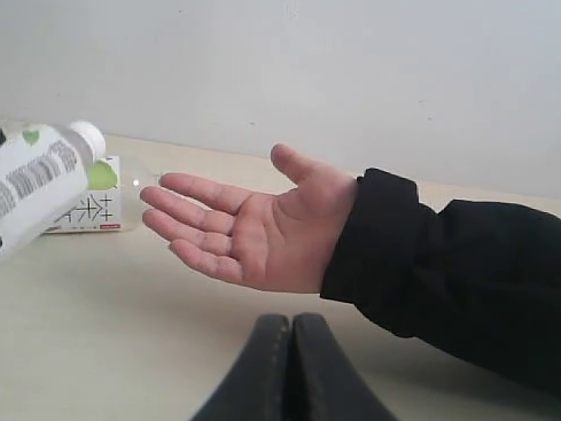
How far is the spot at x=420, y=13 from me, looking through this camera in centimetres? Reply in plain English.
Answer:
The spot at x=420, y=13 is at a depth of 63.4 cm.
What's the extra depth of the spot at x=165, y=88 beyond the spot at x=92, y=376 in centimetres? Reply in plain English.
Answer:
Compared with the spot at x=92, y=376, the spot at x=165, y=88 is farther from the lens by 33.8 cm.
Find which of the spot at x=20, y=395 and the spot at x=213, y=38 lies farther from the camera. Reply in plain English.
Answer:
When the spot at x=20, y=395 and the spot at x=213, y=38 are compared by camera distance, the farther is the spot at x=213, y=38.
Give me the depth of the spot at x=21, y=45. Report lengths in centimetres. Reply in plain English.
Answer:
Measured from the camera, the spot at x=21, y=45 is 70.0 cm away.
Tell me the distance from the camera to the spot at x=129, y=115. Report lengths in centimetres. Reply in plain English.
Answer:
Looking through the camera, the spot at x=129, y=115 is about 72.2 cm away.
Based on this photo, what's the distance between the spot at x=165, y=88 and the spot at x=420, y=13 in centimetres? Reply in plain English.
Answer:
The spot at x=165, y=88 and the spot at x=420, y=13 sit about 31.6 cm from each other.
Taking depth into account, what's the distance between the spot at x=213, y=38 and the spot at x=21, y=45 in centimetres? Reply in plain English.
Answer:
The distance of the spot at x=213, y=38 from the spot at x=21, y=45 is about 24.1 cm.
